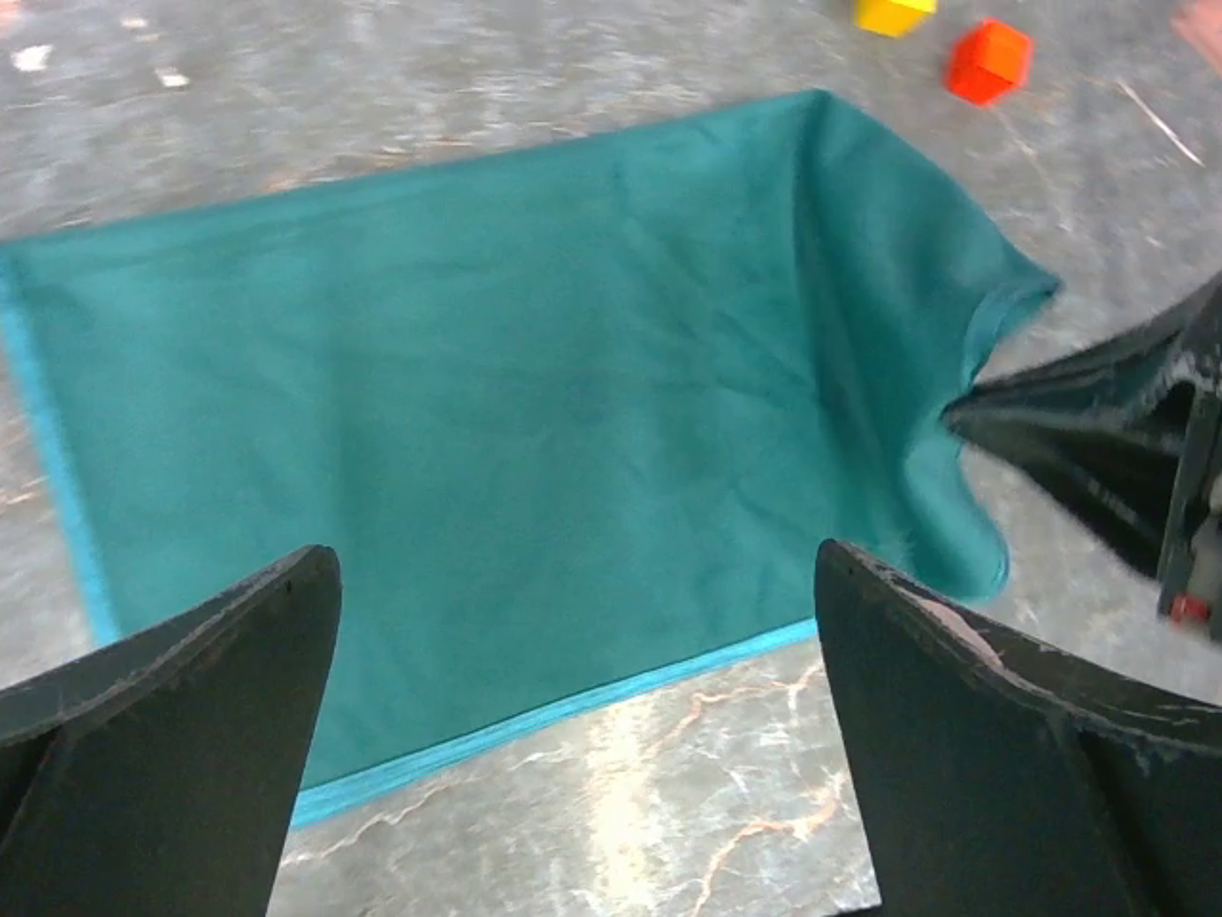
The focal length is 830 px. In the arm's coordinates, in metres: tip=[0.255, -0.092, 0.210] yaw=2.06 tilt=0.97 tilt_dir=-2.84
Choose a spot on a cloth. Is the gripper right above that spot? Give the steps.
Cloth: at (562, 373)
Where the gripper would land: (456, 537)
Gap right in the picture ≈ 0.045 m
Gap up in the picture ≈ 0.069 m
Picture right, in the arm's axes = (cos(yaw), sin(yaw)) = (cos(2.06), sin(2.06)) = (-0.470, 0.883)
Picture up, in the arm's axes = (-sin(yaw), cos(yaw)) = (-0.883, -0.470)
Move = gap right * picture right + gap up * picture up = 0.045 * (-0.470, 0.883) + 0.069 * (-0.883, -0.470) = (-0.082, 0.007) m
Target = tip + move = (0.255, -0.092) + (-0.082, 0.007) = (0.173, -0.085) m
Length of the move = sqrt((-0.082)^2 + 0.007^2) = 0.082 m
Lined up (within 0.02 m)? 0.082 >= 0.02, so no
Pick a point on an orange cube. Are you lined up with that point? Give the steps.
Orange cube: at (990, 65)
Where the gripper would land: (456, 537)
Gap right in the picture ≈ 0.248 m
Gap up in the picture ≈ 0.219 m
Picture right, in the arm's axes = (cos(yaw), sin(yaw)) = (cos(2.06), sin(2.06)) = (-0.470, 0.883)
Picture up, in the arm's axes = (-sin(yaw), cos(yaw)) = (-0.883, -0.470)
Move = gap right * picture right + gap up * picture up = 0.248 * (-0.470, 0.883) + 0.219 * (-0.883, -0.470) = (-0.310, 0.116) m
Target = tip + move = (0.255, -0.092) + (-0.310, 0.116) = (-0.055, 0.024) m
Length of the move = sqrt((-0.310)^2 + 0.116^2) = 0.331 m
Lined up (within 0.02 m)? 0.331 >= 0.02, so no
